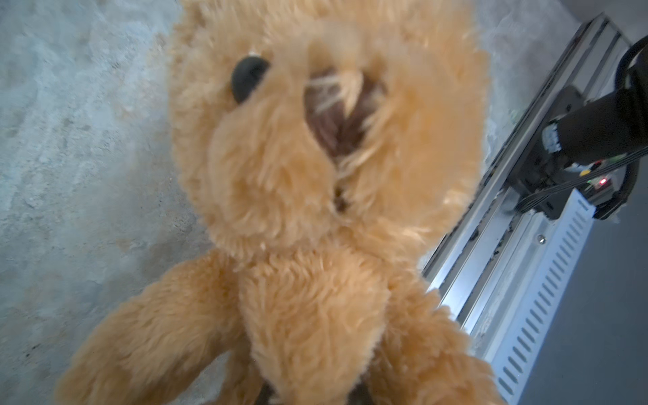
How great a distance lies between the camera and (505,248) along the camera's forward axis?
0.256 m

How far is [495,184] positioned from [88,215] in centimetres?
40.9

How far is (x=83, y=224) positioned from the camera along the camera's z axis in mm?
170

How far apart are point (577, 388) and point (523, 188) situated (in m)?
0.204

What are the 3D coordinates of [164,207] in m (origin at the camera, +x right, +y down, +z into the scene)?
(-0.121, -0.006, 0.185)

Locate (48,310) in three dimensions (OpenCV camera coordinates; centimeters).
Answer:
(-18.2, 6.1, 15.5)

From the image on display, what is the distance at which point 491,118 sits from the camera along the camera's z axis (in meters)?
0.299

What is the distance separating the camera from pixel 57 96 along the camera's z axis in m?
0.184

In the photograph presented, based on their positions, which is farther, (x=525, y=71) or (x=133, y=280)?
(x=525, y=71)

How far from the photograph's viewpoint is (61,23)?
0.196 m

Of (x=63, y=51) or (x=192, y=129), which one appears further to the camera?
(x=63, y=51)

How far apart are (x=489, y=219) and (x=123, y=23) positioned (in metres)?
0.420

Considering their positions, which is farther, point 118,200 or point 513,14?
point 513,14

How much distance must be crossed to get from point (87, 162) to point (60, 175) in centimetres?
2.0

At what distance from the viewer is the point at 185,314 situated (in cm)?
8.0

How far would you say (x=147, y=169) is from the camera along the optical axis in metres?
0.188

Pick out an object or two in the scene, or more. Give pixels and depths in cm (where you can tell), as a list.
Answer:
- teddy bear [316, 210]
- aluminium rail [508, 245]: 25.7 cm

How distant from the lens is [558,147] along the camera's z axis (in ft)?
0.913
